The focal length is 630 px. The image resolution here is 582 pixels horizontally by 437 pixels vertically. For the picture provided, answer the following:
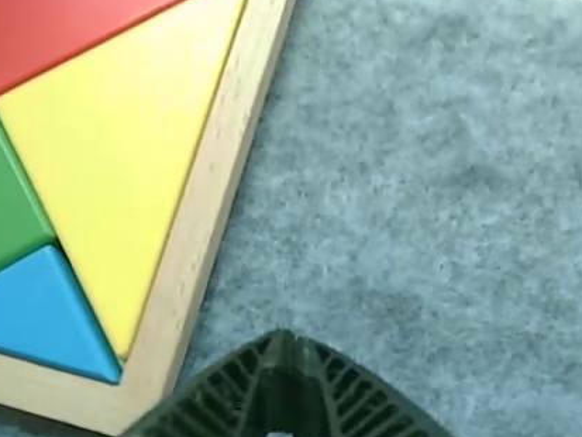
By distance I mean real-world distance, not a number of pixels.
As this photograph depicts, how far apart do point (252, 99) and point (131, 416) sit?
0.236 ft

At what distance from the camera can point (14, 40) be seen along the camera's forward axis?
150 millimetres

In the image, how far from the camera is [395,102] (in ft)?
0.490

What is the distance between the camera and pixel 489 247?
139 mm

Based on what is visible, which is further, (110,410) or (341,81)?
(341,81)

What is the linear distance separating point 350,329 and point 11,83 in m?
0.093

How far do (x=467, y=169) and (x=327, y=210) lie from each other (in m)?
0.034

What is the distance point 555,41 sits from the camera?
150 mm

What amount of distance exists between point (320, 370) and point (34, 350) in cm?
6.1

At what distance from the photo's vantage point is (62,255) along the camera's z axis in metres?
0.139

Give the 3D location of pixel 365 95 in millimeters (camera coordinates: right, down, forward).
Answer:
(18, -29, 150)

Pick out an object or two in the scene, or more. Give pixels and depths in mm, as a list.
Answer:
- square wooden tray (216, 205): 139 mm
- yellow triangle (138, 130): 143 mm

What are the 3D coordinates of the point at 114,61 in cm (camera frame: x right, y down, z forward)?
(-3.9, -3.5, 14.8)

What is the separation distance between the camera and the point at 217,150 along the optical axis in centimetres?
14.2

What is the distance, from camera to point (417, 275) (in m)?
0.139

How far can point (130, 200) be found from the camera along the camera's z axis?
14.0 cm
